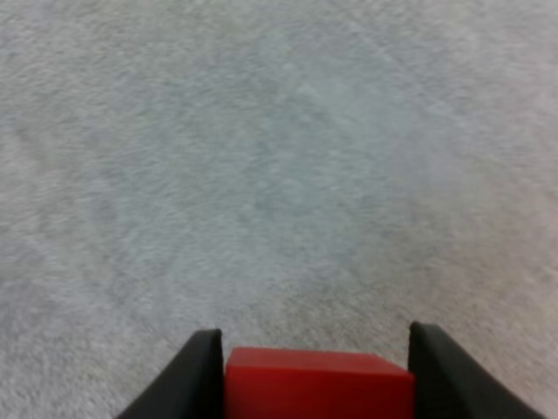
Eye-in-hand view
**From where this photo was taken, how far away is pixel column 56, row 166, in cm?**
Estimated at 23.6 cm.

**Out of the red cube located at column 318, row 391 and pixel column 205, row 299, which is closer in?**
The closer one is the red cube located at column 318, row 391.

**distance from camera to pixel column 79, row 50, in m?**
About 0.251 m from the camera.

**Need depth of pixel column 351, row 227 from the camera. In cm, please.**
About 24.3 cm from the camera.

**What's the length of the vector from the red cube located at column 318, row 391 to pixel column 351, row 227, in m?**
Straight line: 0.146 m.

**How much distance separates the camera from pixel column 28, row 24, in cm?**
The depth is 25.1 cm.

